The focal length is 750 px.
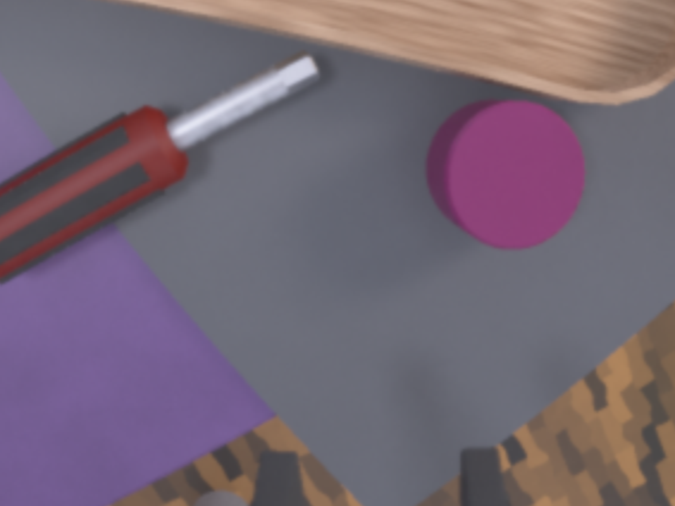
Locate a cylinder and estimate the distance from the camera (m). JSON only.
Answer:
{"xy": [506, 173], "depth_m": 0.209}

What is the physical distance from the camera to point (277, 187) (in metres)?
0.23

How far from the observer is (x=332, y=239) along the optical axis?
0.23 meters

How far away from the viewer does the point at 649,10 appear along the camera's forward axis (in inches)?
8.88

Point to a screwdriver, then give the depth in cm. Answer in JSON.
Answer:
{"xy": [103, 175], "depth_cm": 19.8}

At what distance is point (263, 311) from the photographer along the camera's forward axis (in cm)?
23.7
